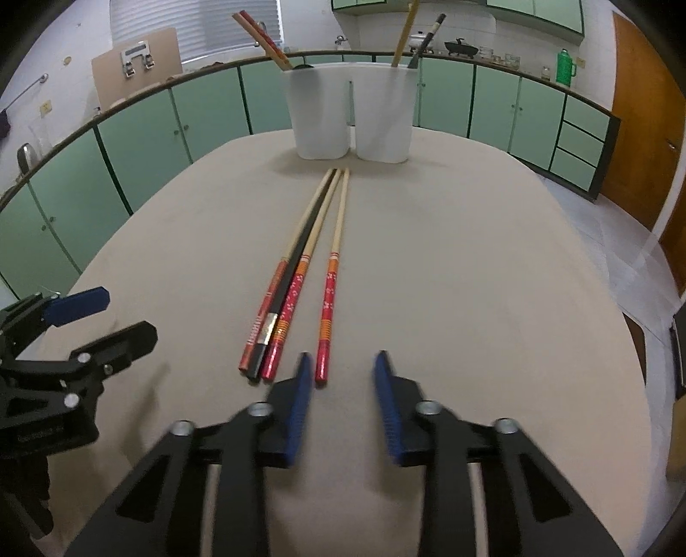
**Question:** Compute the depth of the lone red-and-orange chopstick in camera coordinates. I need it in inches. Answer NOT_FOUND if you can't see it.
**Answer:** Approximately 5.6 inches.

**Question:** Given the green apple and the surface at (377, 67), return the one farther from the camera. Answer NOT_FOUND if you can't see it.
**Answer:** NOT_FOUND

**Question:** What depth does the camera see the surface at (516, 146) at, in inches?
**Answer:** Approximately 58.8 inches.

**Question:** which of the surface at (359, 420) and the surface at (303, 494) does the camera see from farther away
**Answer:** The surface at (359, 420).

